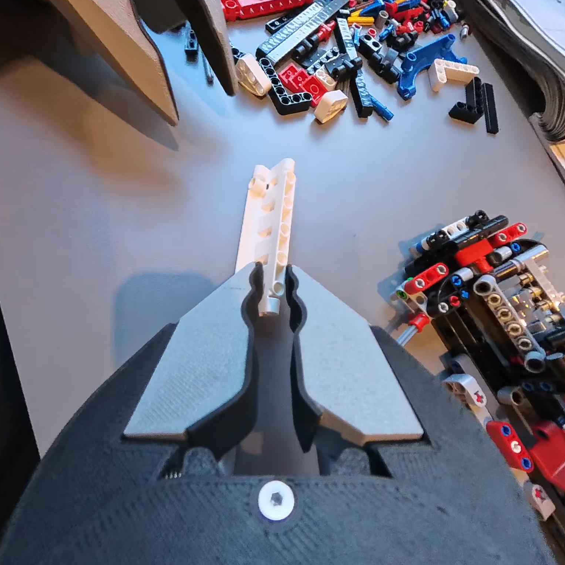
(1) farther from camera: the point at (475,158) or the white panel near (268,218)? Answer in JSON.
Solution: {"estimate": "point at (475,158)"}
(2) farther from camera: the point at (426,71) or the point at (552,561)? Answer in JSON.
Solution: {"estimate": "point at (426,71)"}
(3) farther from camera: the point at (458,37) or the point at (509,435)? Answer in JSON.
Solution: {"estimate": "point at (458,37)"}
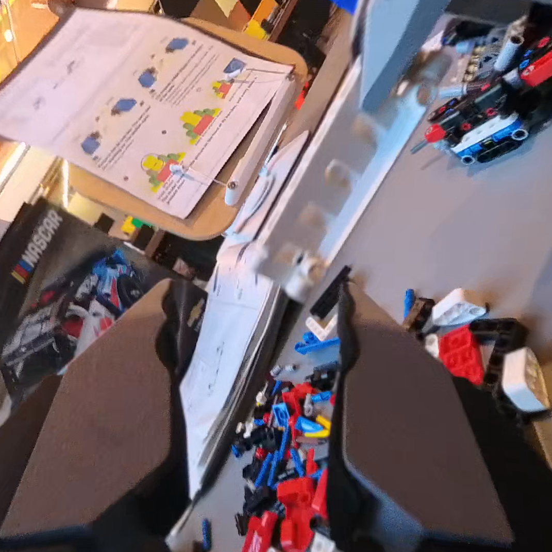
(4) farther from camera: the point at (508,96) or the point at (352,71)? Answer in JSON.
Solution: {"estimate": "point at (508,96)"}
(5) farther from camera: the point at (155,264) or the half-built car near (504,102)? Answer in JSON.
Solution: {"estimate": "point at (155,264)"}
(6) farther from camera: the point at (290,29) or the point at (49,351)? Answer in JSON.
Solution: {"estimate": "point at (290,29)"}
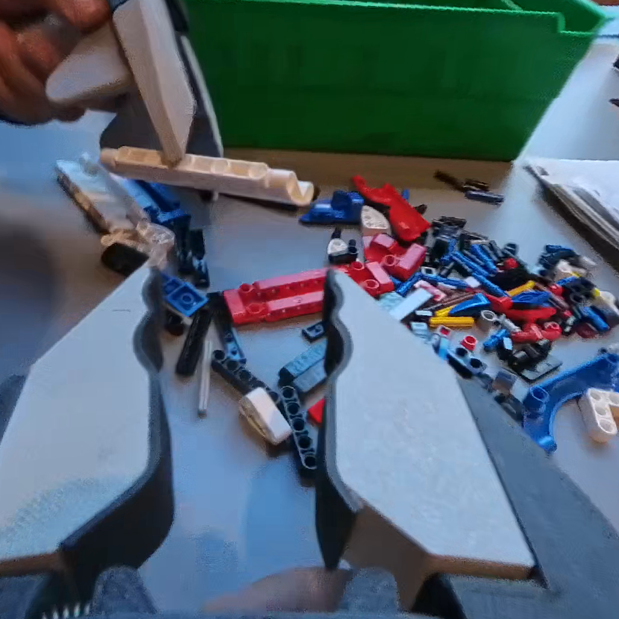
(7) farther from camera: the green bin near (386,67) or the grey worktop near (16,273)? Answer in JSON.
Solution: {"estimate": "green bin"}
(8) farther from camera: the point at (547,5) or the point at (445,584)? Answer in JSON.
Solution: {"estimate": "point at (547,5)"}
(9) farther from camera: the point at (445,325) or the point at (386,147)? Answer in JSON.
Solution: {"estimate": "point at (386,147)"}
